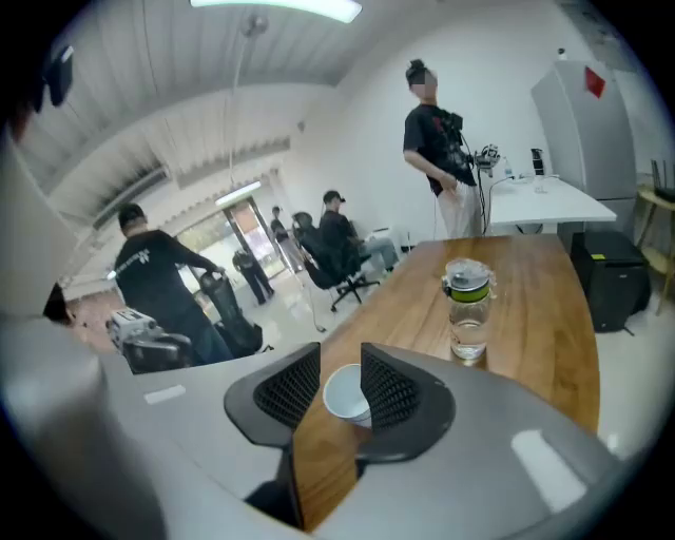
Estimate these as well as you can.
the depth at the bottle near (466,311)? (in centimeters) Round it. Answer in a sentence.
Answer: The bottle near (466,311) has a depth from the camera of 18 centimeters.
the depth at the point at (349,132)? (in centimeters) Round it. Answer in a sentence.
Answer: The point at (349,132) has a depth from the camera of 188 centimeters.
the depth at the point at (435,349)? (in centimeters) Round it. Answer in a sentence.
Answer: The point at (435,349) has a depth from the camera of 27 centimeters.
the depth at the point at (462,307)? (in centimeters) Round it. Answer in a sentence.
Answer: The point at (462,307) has a depth from the camera of 19 centimeters.
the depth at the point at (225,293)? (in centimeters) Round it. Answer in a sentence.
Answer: The point at (225,293) has a depth from the camera of 112 centimeters.
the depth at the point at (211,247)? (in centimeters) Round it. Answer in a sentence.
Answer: The point at (211,247) has a depth from the camera of 382 centimeters.
